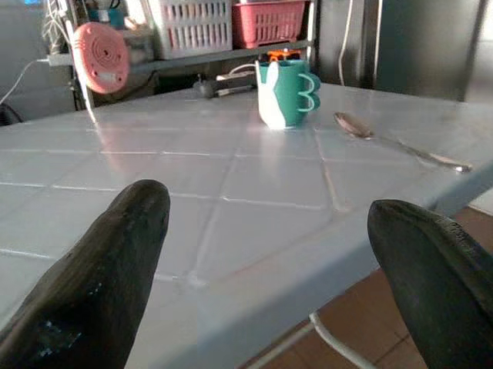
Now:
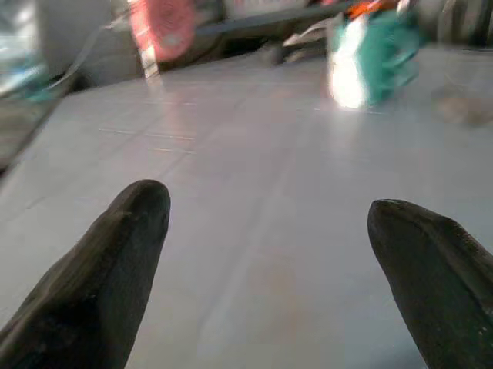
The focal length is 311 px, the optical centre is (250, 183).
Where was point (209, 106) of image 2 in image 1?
[154, 132]
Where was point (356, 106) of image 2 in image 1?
[279, 127]
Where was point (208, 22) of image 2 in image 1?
[143, 61]
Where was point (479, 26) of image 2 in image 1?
[366, 71]
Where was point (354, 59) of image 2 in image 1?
[275, 91]
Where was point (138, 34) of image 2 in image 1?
[76, 70]
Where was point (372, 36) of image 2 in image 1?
[287, 74]
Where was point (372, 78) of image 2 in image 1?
[290, 105]
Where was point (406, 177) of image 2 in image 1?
[319, 172]
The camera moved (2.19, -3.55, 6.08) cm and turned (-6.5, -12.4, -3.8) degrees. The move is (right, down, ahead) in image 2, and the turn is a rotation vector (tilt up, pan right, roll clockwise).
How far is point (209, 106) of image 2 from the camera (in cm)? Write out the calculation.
Same point in image 1: (154, 132)
Lens distortion: small
With the camera's turn undone = (154, 132) rotated by (6.5, 12.4, 3.8) degrees = (227, 94)
Parallax in x = 227 - 209 = 18 px
Pixels from centre = 227 - 250 = -23 px
Depth = (focal length × move right - pixels from centre × move ahead) / parallax = (311 × 2.19 - (-23) × 6.08) / 18 = (681.09 - (-139.84)) / 18 = 820.93 / 18 = 45.6 cm
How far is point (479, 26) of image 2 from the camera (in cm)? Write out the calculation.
Same point in image 1: (366, 71)
Lens distortion: small
With the camera's turn undone = (366, 71) rotated by (6.5, 12.4, 3.8) degrees = (470, 24)
Parallax in x = 470 - 479 = -9 px, too small to triangulate
Depth ≈ 77.4 cm
